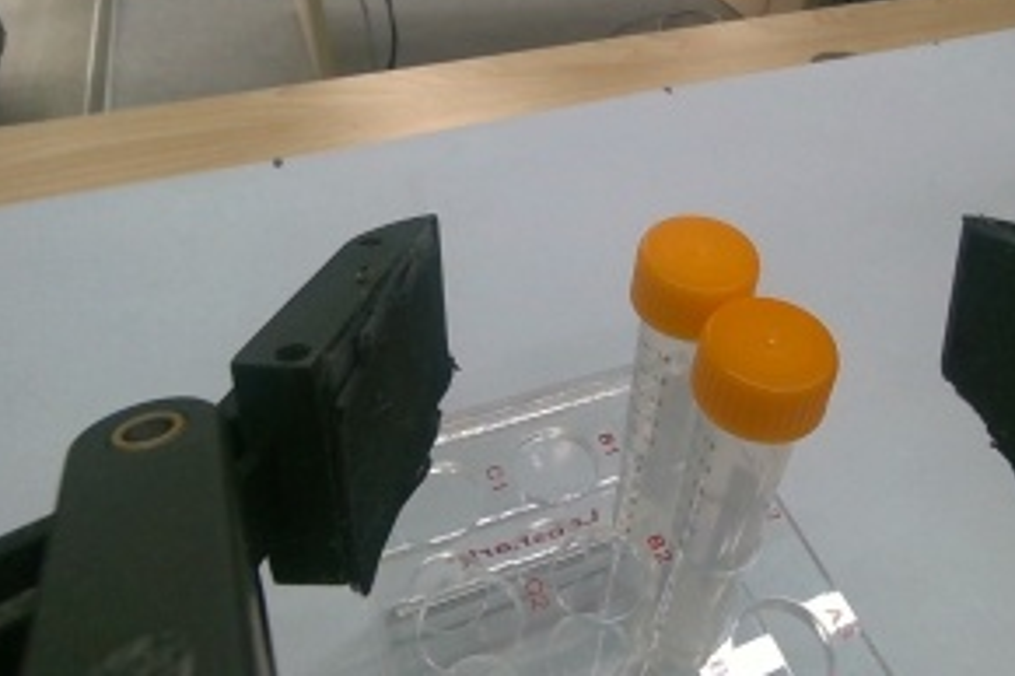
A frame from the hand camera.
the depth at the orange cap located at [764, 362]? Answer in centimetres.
~11.0 centimetres
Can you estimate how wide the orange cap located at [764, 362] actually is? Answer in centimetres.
~2.0 centimetres
